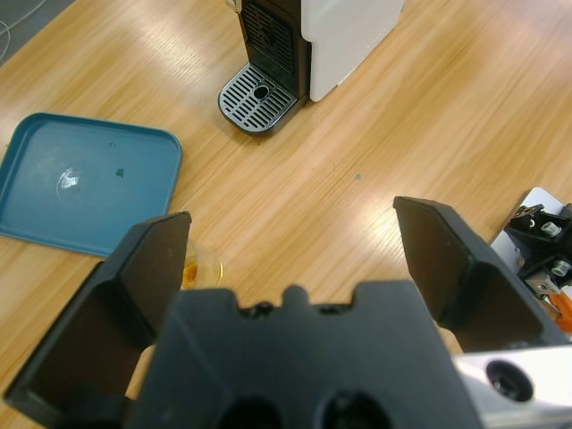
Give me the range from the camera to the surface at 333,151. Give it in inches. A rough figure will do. Around 13 inches.
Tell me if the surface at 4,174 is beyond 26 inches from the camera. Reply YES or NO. NO.
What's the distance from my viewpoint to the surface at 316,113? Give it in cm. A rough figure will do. Estimated at 35 centimeters.
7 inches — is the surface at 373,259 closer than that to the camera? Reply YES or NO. NO.
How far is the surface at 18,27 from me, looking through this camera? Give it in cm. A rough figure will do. 133 centimeters.
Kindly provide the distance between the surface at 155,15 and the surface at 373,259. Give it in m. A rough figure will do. Somewhere around 0.47 meters.
